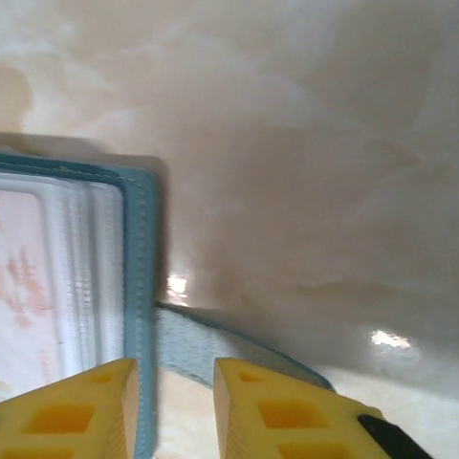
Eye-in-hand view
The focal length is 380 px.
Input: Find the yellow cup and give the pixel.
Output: I can't answer that: there isn't a yellow cup in the photo.
Input: Locate a strap and estimate the distance from the camera (centimeters).
Output: (241, 349), 10 cm
